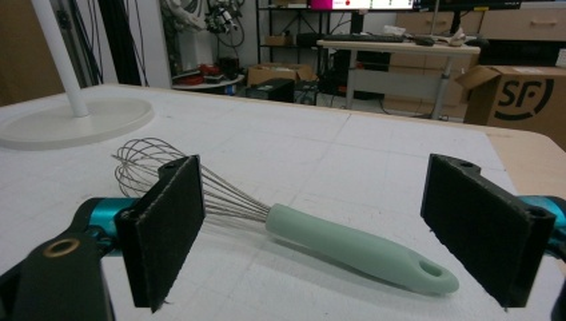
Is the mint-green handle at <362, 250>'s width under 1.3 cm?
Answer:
No
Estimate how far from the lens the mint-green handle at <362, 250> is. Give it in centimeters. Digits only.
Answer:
18.4
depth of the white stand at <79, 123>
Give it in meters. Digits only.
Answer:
0.422
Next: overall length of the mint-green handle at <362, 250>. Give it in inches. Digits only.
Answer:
4.9
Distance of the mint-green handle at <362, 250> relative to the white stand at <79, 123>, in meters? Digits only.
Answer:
0.436
